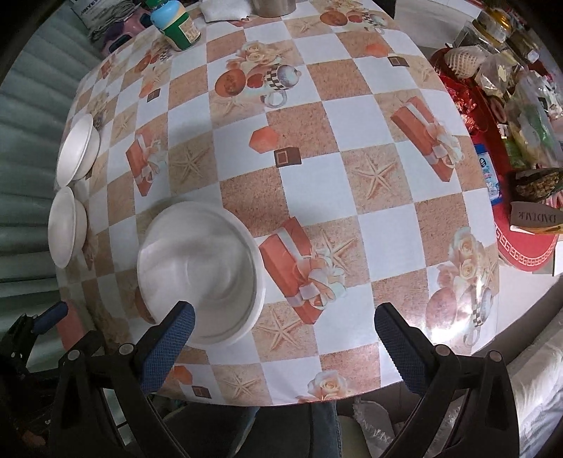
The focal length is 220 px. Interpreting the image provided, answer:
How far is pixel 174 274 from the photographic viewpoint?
0.677 feet

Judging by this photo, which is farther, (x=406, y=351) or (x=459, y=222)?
(x=459, y=222)

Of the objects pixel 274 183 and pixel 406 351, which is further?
pixel 274 183

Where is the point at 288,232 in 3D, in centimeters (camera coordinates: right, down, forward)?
(0.6, -0.6, 20.7)

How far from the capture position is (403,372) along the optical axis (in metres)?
0.067

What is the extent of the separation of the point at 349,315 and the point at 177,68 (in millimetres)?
417

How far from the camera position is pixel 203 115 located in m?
0.222

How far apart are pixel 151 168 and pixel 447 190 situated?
1.159 feet

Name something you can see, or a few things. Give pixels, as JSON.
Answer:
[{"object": "red mat", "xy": [524, 250]}]

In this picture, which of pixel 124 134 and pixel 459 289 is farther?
pixel 124 134

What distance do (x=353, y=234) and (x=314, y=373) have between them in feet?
0.501

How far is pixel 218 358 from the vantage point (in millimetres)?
212

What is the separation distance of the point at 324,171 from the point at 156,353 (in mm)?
198

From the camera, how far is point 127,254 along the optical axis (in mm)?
232

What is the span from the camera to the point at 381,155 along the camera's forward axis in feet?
0.635

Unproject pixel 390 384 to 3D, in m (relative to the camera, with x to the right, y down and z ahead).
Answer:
(0.126, 0.170, 0.187)

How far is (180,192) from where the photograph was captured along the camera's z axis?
223 mm

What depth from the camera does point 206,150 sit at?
22.0cm
